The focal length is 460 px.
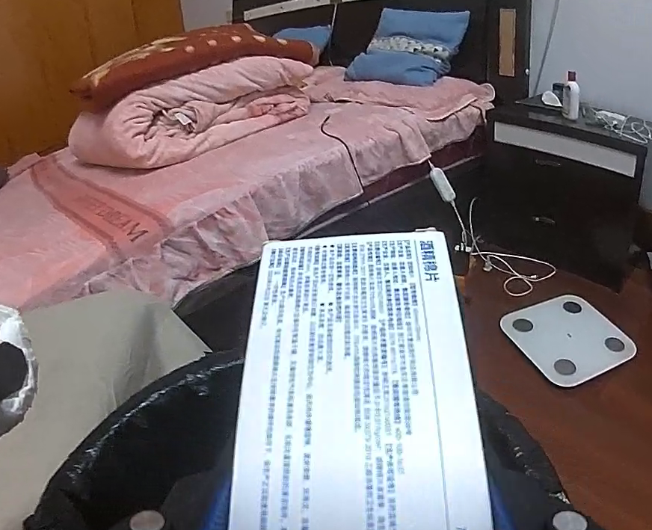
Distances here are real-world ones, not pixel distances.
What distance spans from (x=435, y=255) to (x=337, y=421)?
5.5 centimetres

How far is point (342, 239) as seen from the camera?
0.436 feet

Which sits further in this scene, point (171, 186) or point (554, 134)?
point (554, 134)

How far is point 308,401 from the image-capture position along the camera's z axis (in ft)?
0.32

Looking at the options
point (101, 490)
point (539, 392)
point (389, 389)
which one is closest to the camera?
point (389, 389)

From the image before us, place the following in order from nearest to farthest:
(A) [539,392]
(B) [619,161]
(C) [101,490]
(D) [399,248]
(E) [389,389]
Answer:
(E) [389,389] → (D) [399,248] → (C) [101,490] → (A) [539,392] → (B) [619,161]

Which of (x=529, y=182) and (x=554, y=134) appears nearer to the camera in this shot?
(x=554, y=134)

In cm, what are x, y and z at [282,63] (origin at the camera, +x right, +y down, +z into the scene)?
(-14.0, -61.8, 130.5)

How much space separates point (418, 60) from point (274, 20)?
1195 millimetres

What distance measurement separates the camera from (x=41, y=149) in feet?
9.03

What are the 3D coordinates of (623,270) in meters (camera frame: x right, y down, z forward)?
(0.855, -0.007, 1.128)

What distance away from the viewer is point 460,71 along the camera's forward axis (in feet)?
5.04

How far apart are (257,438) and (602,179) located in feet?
4.15

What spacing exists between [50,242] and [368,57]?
1286mm

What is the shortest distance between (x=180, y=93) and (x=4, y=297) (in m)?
0.71

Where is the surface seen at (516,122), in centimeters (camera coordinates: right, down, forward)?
(54.5, -43.2, 122.0)

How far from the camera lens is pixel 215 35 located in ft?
3.92

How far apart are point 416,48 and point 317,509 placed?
167.6 centimetres

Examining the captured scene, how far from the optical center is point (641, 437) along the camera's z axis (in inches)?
28.62

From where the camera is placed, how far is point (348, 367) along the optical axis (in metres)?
0.10

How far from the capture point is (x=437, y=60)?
58.04 inches

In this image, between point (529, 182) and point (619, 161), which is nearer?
point (619, 161)

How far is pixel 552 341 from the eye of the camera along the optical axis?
3.315 ft
